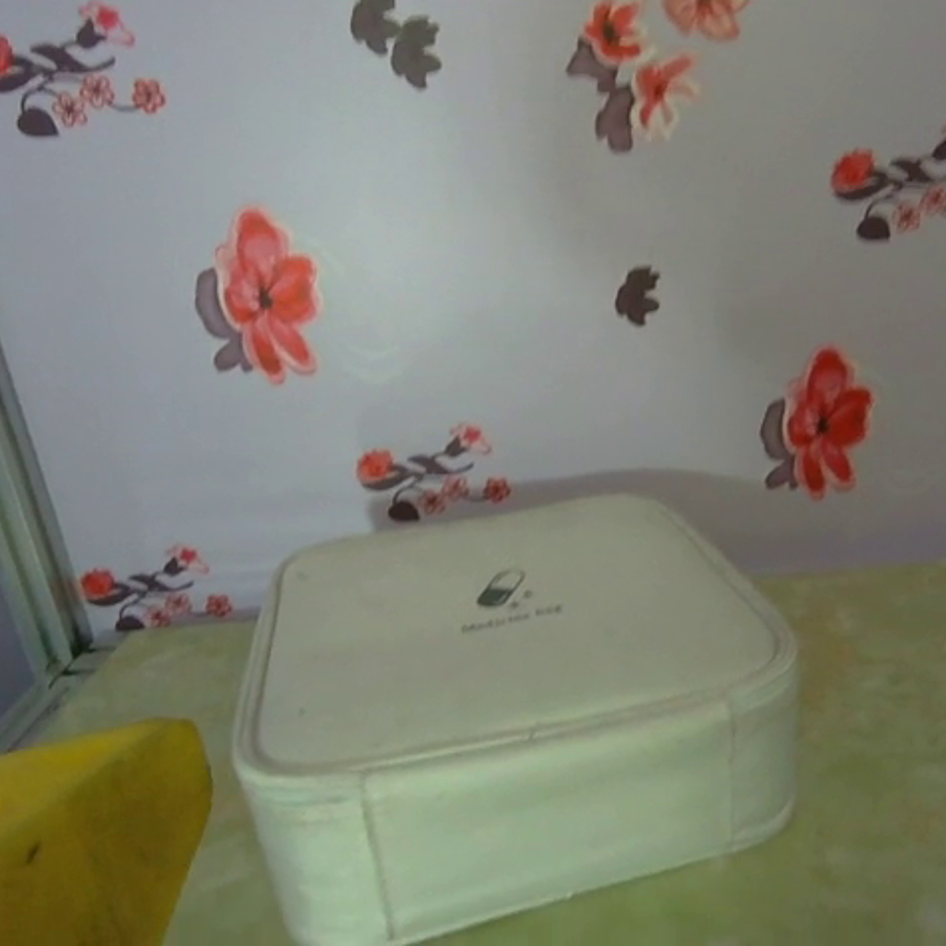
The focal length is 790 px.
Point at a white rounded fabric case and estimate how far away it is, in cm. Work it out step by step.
Position in the image: (512, 711)
Opposite edges: (239, 780), (784, 623)
Apparent size = √((784 − 239)² + (780 − 623)²) = 567 px
Actual size ≈ 25.0 cm
Depth = focal length × actual size / apparent size = 790 × 25.0 / 567 = 34.8 cm
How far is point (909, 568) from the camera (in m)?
0.609
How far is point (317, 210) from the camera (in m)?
0.537
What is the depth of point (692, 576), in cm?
42.5
